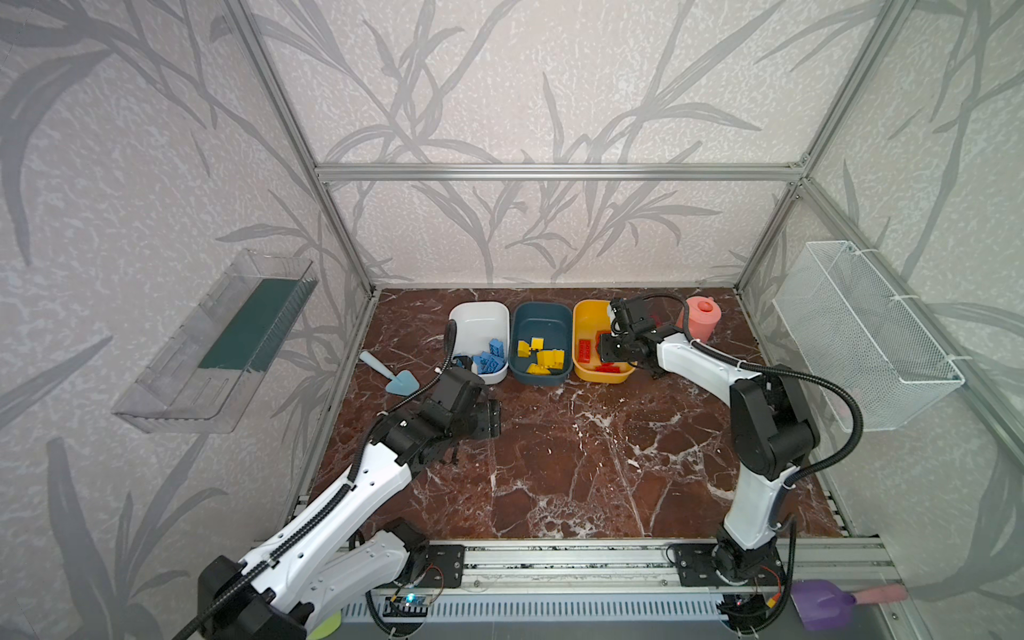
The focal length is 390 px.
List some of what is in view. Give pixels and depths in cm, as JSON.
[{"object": "purple toy shovel pink handle", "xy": [822, 606], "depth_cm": 70.2}]
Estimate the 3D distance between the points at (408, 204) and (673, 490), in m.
0.952
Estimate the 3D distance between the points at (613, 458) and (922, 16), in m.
1.010
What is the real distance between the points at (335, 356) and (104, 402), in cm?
57.2
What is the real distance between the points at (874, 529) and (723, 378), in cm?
58.9
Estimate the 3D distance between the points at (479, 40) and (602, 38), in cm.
24.4
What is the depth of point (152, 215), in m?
0.581
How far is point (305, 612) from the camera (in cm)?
44.9
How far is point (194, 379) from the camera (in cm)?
64.6
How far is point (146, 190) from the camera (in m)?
0.570
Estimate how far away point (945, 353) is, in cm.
62.1
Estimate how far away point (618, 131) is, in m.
0.912
